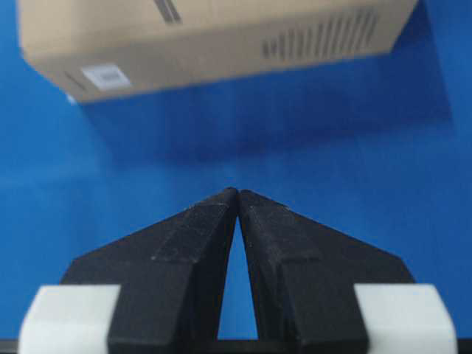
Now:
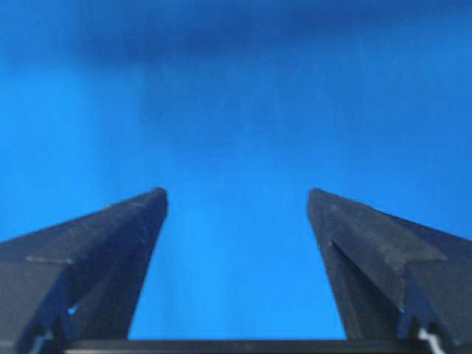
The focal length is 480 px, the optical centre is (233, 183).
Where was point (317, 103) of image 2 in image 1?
[333, 186]
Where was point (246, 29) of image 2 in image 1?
[278, 137]
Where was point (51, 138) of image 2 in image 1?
[139, 217]
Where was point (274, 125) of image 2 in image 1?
[302, 203]
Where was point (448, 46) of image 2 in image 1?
[427, 142]
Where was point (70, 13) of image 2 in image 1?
[157, 132]
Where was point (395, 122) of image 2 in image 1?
[395, 197]
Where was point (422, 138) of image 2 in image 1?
[418, 209]
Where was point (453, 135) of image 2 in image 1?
[442, 206]
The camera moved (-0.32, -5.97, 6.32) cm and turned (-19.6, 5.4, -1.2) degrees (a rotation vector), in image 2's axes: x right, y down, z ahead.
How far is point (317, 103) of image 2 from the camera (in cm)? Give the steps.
Same point in image 1: (333, 186)
Lens distortion: small
Corrected for the turn = (333, 186) rotated by (19.6, -5.4, 1.2) degrees = (292, 18)
Disparity in y = 18 - 103 = -85 px
Pixels from centre = 18 - 183 = -165 px
Depth = (focal length * move down - pixels from centre * move ahead) / disparity = (480 * (-5.97) - (-165) * 6.32) / (-85) = (-2865.6 - (-1042.8)) / (-85) = -1822.8 / (-85) = 21.4 cm
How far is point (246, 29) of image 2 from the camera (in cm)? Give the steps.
Same point in image 1: (278, 137)
Lens distortion: small
Corrected for the turn = (278, 137) rotated by (19.6, -5.4, 1.2) degrees = (237, -40)
Disparity in y = -40 - 29 = -69 px
Pixels from centre = -40 - 183 = -223 px
Depth = (focal length * move down - pixels from centre * move ahead) / disparity = (480 * (-5.97) - (-223) * 6.32) / (-69) = (-2865.6 - (-1409.36)) / (-69) = -1456.24 / (-69) = 21.1 cm
